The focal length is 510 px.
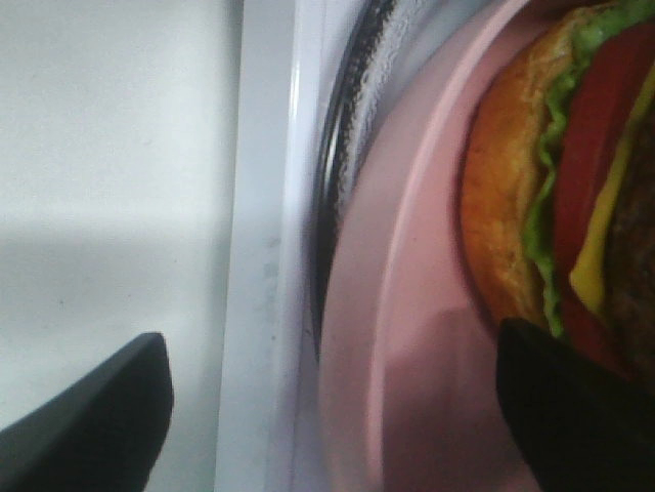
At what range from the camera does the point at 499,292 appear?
133 mm

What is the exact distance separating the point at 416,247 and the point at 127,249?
79mm

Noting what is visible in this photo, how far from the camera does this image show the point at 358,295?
0.10 meters

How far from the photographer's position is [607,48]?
0.12m

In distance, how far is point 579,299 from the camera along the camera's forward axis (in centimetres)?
11.7

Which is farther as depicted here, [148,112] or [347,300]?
[148,112]

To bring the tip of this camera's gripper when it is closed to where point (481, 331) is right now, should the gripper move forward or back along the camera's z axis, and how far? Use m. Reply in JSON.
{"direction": "forward", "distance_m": 0.032}

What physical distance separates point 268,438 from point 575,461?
0.228 feet

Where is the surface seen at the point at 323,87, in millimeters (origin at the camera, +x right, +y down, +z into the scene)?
(-1, -34, 123)

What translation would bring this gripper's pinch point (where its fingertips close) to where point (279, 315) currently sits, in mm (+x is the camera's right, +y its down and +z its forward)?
(-12, -10, 3)

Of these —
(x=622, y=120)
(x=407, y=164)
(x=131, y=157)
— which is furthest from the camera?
(x=131, y=157)

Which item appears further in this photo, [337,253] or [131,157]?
[131,157]

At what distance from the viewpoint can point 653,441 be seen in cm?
7.4

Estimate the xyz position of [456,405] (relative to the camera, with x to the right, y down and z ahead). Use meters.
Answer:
(0.037, 0.051, 0.148)

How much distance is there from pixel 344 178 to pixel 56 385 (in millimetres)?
93

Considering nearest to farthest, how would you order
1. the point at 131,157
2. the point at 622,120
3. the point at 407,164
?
1. the point at 407,164
2. the point at 622,120
3. the point at 131,157

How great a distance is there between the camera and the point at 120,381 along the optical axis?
0.09m

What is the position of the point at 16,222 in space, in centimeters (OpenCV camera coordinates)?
(-7.7, -0.1, 12.7)

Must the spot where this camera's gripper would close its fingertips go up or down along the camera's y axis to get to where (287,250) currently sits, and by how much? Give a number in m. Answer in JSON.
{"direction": "up", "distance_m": 0.026}

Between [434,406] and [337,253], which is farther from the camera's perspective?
[434,406]

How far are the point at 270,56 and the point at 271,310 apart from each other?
0.06m

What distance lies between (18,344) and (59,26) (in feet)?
0.26

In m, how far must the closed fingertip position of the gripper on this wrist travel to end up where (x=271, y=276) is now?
0.02

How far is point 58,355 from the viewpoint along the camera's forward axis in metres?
0.13

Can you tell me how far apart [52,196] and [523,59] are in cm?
12.6

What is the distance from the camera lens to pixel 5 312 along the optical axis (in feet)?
0.42

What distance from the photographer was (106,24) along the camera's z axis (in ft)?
0.44
